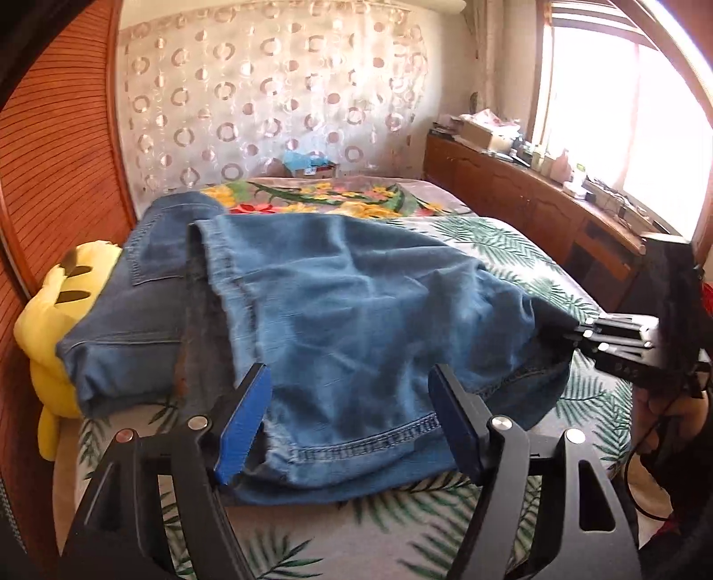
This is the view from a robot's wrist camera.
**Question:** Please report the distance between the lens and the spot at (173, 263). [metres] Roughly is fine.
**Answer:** 0.24

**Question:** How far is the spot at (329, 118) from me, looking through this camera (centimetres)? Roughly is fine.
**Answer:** 169

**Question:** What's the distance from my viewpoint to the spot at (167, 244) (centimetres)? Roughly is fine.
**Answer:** 27

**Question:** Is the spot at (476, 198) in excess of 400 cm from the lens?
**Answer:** no

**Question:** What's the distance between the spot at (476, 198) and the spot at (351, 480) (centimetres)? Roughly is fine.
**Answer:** 191

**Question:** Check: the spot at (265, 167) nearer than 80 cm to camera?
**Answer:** no

